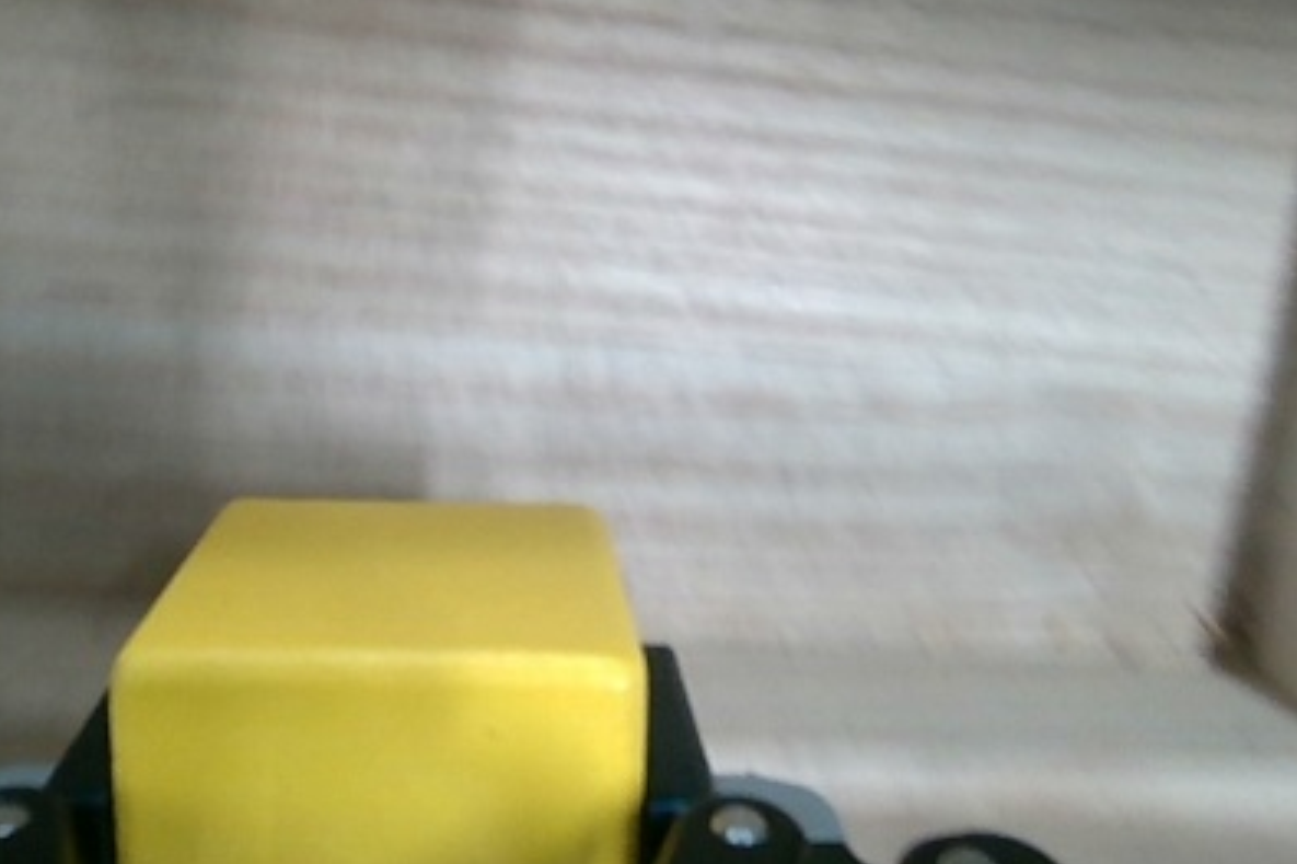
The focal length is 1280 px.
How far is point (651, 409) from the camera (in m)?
0.231
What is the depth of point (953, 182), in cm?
23.2
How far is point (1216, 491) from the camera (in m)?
0.247
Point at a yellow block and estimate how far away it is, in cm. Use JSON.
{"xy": [382, 704], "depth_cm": 11.7}
